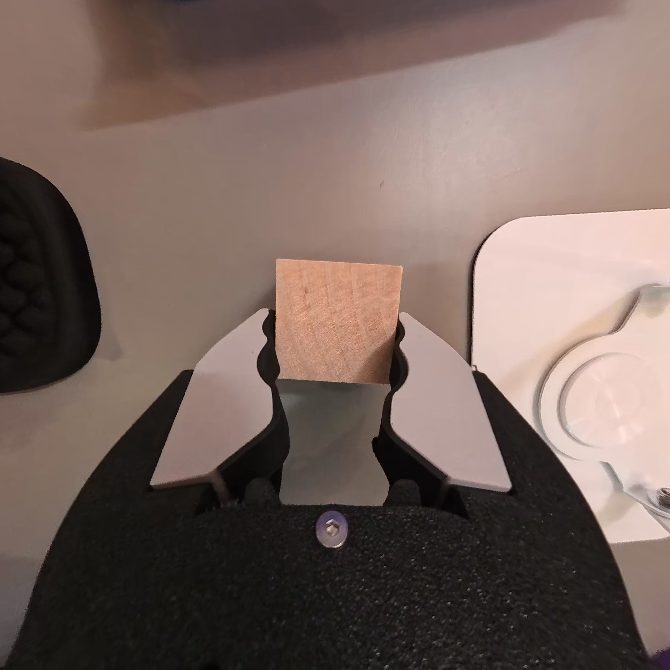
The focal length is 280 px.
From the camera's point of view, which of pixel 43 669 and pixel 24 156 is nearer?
pixel 43 669

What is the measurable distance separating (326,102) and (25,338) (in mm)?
203

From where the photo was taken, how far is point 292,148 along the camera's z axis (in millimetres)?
153

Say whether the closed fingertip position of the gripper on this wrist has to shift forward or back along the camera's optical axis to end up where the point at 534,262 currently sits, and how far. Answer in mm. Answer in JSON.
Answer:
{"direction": "forward", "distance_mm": 22}

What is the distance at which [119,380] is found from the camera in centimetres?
17.3

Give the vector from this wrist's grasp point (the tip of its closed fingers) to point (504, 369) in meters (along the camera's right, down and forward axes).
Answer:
(0.106, 0.031, 0.033)

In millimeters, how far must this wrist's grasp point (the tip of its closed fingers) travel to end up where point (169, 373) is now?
112

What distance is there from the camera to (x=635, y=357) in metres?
0.17

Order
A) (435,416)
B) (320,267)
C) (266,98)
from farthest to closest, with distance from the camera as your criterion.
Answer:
(266,98)
(320,267)
(435,416)

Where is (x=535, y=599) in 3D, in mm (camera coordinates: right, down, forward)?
(30, 39, 42)

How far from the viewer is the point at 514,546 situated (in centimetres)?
5.1

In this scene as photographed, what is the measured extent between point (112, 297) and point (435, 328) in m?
0.19

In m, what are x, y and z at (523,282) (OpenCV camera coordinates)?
(0.112, -0.031, 0.167)

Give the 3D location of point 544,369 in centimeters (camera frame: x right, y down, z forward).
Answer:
(13.2, 2.2, 17.8)

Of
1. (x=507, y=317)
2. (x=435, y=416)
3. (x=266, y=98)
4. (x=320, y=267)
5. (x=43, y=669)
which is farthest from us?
(x=507, y=317)

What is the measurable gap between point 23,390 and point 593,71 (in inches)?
14.72

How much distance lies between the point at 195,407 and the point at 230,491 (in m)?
0.03

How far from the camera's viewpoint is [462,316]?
174 mm

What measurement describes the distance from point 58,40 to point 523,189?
255 mm

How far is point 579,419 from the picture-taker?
17.5cm

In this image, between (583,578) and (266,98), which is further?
(266,98)

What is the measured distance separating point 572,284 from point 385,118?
145 mm

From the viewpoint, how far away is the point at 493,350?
0.572ft

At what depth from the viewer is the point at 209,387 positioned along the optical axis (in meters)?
0.08

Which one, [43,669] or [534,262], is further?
[534,262]

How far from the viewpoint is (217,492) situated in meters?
0.06

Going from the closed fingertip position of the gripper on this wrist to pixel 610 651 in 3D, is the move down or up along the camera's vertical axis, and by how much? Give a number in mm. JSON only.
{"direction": "down", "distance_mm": 54}
